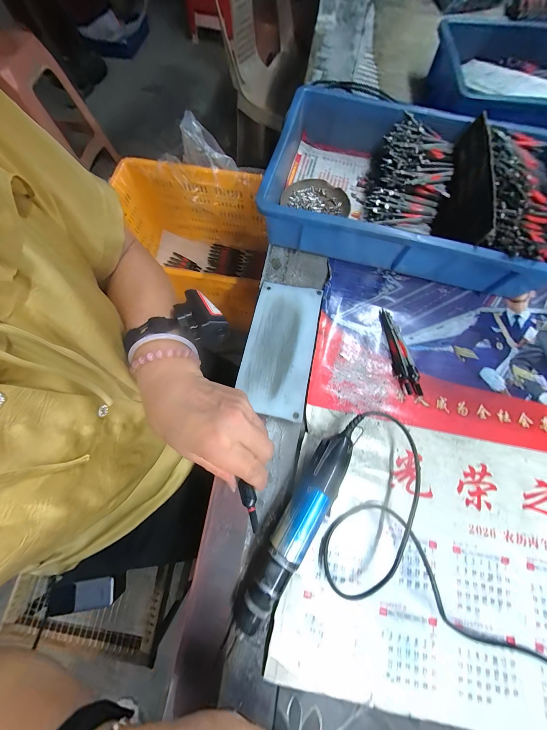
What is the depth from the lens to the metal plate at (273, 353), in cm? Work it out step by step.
Edges: (288, 286), (267, 416)
True size parallel to the image plane ~ 18.6 cm
Size in the image = sqrt((288 - 267)**2 + (416 - 286)**2) = 132 px
Focal length ~ 240 px
Depth = focal length * true size / size in the image = 240 * 18.6 / 132 = 33.8 cm
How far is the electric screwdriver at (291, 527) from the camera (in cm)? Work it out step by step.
Edges: (355, 417), (239, 635)
True size parallel to the image plane ~ 26.9 cm
Size in the image = sqrt((355 - 239)**2 + (635 - 417)**2) = 247 px
Depth = focal length * true size / size in the image = 240 * 26.9 / 247 = 26.1 cm
